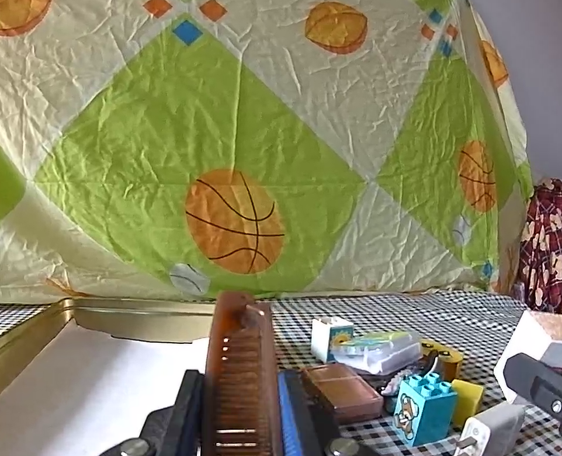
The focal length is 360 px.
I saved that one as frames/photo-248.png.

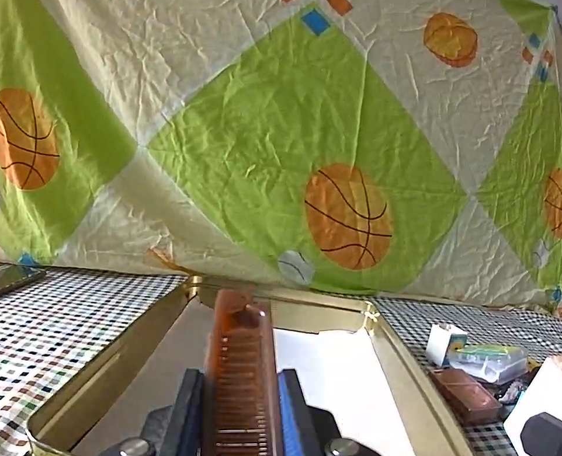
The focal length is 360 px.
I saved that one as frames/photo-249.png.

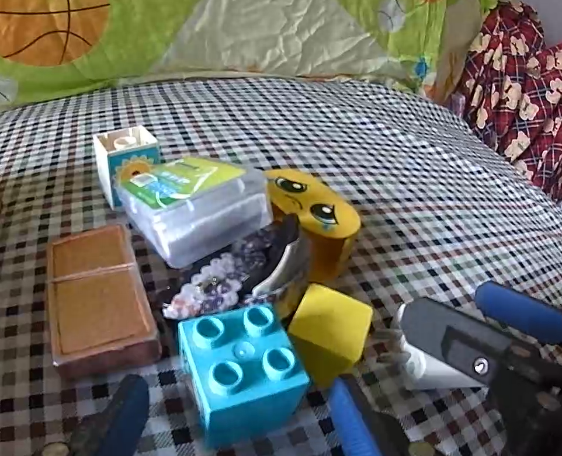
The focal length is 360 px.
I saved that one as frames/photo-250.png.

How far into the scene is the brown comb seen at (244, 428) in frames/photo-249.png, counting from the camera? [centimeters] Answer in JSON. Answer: {"result_cm": 9.6}
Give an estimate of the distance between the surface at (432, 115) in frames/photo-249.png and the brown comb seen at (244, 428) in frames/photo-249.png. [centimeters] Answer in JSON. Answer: {"result_cm": 59.9}
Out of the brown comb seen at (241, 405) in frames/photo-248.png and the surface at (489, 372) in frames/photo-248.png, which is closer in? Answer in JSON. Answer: {"result": "brown comb seen at (241, 405) in frames/photo-248.png"}
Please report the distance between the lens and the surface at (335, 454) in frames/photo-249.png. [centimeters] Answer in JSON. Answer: {"result_cm": 7.0}
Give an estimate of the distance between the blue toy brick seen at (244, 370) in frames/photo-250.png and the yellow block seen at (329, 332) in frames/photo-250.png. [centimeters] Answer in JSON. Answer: {"result_cm": 4.4}
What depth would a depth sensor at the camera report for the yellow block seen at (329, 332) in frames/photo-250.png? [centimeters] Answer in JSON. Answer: {"result_cm": 12.7}
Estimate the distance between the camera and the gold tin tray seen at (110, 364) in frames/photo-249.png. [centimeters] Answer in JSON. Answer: {"result_cm": 18.1}
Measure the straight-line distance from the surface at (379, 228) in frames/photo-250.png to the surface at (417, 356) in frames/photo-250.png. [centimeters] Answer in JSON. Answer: {"result_cm": 10.8}
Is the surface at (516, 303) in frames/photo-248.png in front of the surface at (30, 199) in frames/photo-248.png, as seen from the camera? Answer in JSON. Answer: {"result": false}
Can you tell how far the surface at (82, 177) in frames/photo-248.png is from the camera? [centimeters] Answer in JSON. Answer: {"result_cm": 45.8}
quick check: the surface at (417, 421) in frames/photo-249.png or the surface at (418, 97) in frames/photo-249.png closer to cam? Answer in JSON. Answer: {"result": "surface at (417, 421) in frames/photo-249.png"}
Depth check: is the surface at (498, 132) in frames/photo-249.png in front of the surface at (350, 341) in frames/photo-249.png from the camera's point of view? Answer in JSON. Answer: {"result": false}
